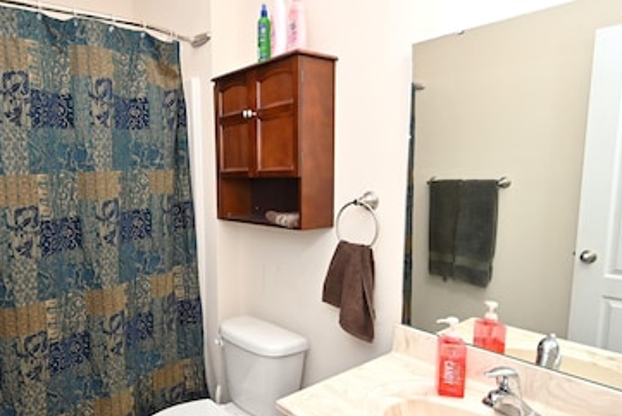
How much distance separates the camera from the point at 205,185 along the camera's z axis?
2.02 meters

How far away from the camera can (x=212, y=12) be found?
191 cm

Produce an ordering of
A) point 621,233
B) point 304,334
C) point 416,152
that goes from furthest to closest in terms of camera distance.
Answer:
point 304,334 > point 416,152 > point 621,233

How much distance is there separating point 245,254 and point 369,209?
762 mm

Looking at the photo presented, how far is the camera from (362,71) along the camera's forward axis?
1.58 metres

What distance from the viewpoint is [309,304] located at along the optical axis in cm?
182

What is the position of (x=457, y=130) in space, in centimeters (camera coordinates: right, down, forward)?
(41, -22, 138)

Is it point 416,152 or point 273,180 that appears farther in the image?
point 273,180

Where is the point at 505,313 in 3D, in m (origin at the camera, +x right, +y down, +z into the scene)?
(0.53, 0.30, 1.31)

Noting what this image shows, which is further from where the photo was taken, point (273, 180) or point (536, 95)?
point (273, 180)

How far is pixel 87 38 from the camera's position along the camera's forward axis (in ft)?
5.38

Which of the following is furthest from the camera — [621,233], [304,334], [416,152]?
[304,334]

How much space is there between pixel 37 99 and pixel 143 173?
52cm

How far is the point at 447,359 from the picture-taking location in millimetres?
1228

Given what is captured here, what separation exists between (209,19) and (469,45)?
3.76 feet

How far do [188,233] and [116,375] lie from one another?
721 mm

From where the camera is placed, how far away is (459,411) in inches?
46.3

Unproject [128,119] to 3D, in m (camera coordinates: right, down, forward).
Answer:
(-0.82, -0.39, 1.78)

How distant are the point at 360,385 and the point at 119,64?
1.58 m

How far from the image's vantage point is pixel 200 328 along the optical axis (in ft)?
6.67

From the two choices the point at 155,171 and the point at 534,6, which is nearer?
the point at 534,6

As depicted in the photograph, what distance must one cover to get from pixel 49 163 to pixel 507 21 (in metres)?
1.59

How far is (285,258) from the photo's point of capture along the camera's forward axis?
1890 mm
